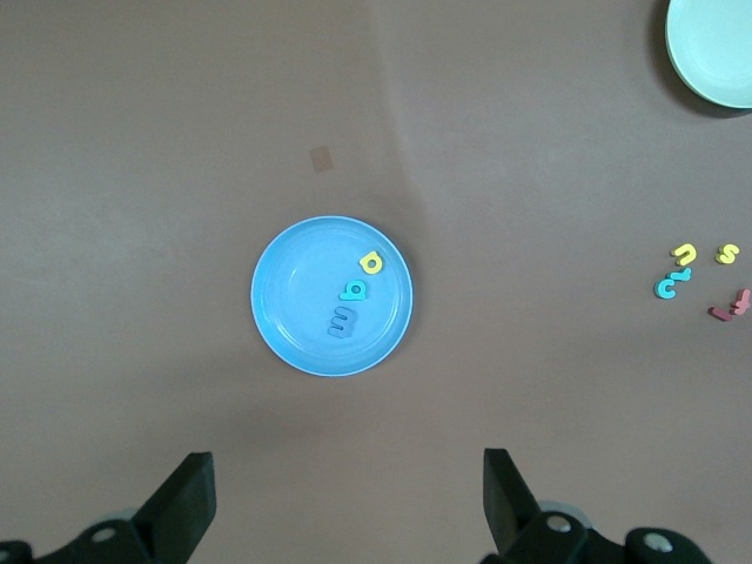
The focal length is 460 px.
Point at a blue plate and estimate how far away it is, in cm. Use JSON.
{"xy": [333, 317], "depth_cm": 57.8}
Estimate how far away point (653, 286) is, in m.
0.58
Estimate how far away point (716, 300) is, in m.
0.58
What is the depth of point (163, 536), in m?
0.12
